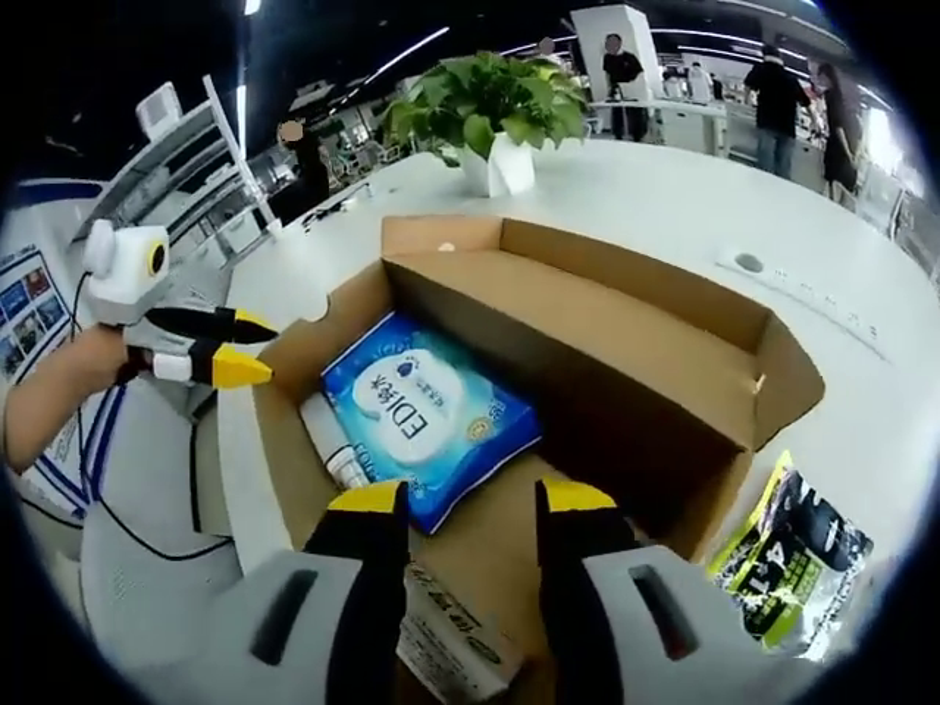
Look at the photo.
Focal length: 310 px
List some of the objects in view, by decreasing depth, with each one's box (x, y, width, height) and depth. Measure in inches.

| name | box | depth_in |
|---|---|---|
| green potted plant | [385, 53, 201, 142] | 15.6 |
| blue wipes package | [322, 313, 218, 220] | 8.3 |
| cardboard box | [254, 216, 570, 486] | 4.2 |

